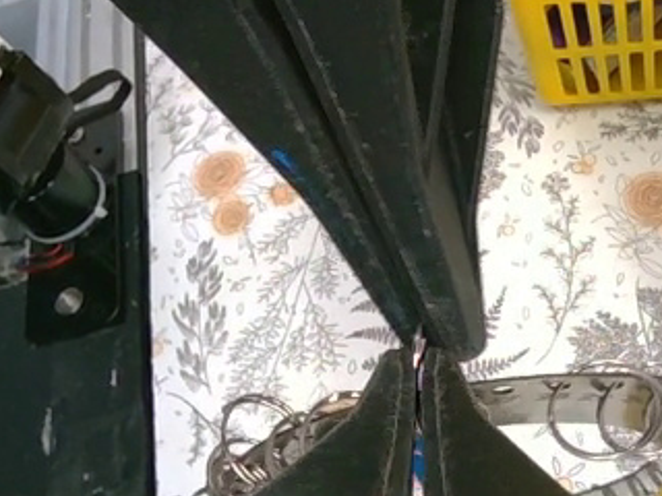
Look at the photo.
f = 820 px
By my estimate, the spot at pixel 398,408 is 111 mm from the camera.
The 3D distance between the spot at pixel 342,36 and the spot at pixel 367,406 comes to 53 mm.
Measured in 3D, the distance from the spot at pixel 660,360 to the spot at pixel 474,286 is 328 mm.
